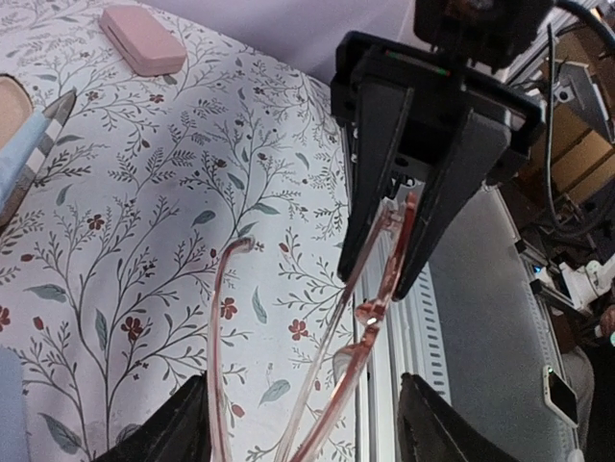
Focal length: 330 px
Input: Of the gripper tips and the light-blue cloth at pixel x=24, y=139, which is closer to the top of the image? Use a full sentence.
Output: The light-blue cloth at pixel x=24, y=139 is closer to the top edge than the gripper tips.
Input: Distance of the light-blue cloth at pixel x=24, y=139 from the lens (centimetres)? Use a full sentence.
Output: In camera coordinates, the light-blue cloth at pixel x=24, y=139 has a depth of 19.8 centimeters.
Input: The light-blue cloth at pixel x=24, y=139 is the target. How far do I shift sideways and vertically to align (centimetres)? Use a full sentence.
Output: The sideways and vertical offset from the gripper's axis to the light-blue cloth at pixel x=24, y=139 is 23.6 centimeters left and 6.8 centimeters up.
